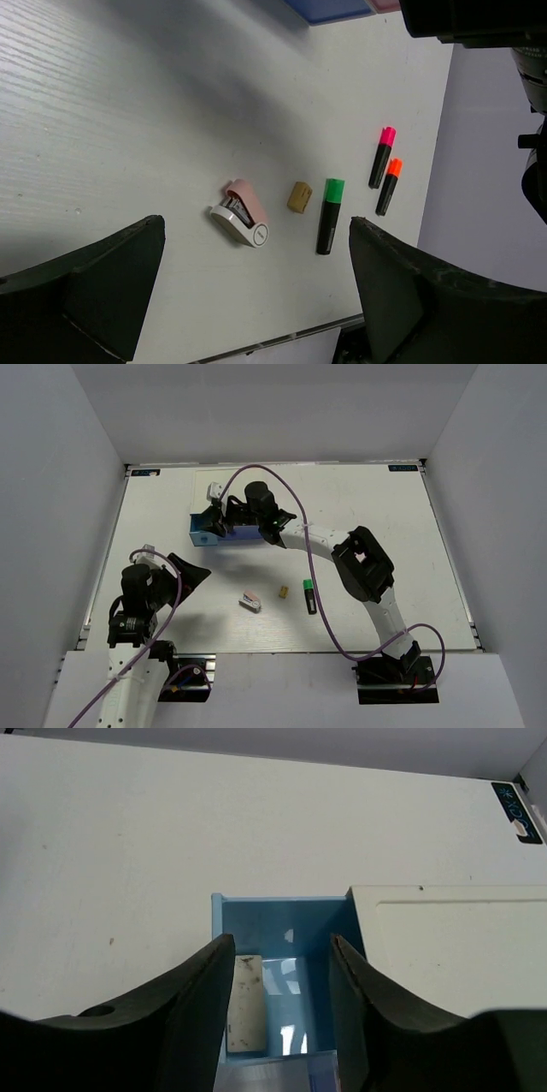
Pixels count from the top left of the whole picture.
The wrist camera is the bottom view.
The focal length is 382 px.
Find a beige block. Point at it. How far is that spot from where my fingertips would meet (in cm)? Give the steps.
Where the fingertips would meet: at (280, 944), depth ≈ 14.9 cm
Beige block: at (245, 1003), depth ≈ 21.0 cm
Ahead = object depth - fingertip depth = 21.0 - 14.9 = 6.1 cm
Right of the fingertips ≈ -2.2 cm
Down from the fingertips ≈ 3.9 cm
Total distance = √(ahead² + right² + down²) = √(6.1² + (-2.2)² + 3.9²) = 7.6 cm
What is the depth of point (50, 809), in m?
0.372
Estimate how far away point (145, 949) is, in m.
0.313
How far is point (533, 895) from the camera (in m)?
0.201
